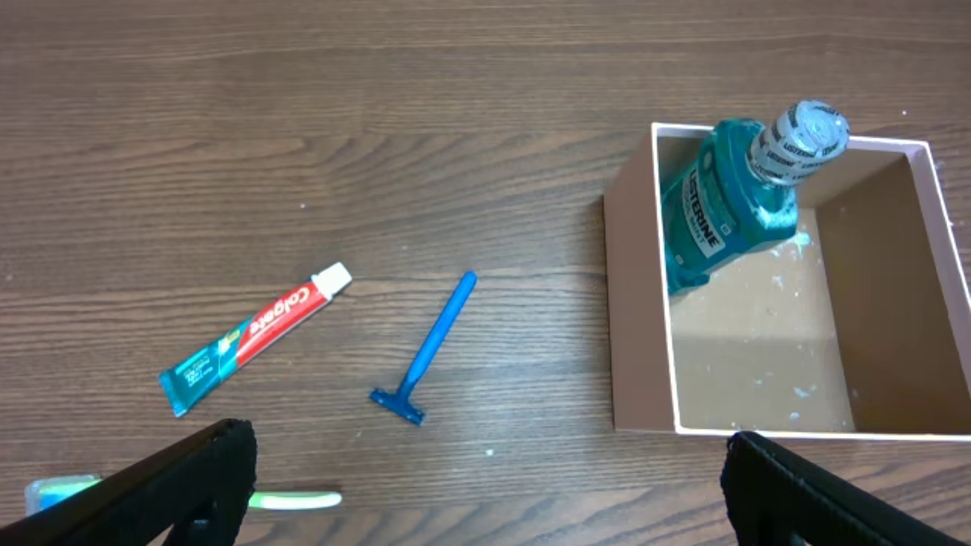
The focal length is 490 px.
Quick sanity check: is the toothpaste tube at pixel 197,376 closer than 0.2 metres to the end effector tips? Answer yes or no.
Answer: no
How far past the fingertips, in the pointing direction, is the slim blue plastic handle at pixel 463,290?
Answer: 25.0 centimetres
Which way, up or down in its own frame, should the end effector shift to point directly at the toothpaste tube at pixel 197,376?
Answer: down
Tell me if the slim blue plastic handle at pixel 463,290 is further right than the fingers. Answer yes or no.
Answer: no
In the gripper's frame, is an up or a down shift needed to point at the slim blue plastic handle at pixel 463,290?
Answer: down
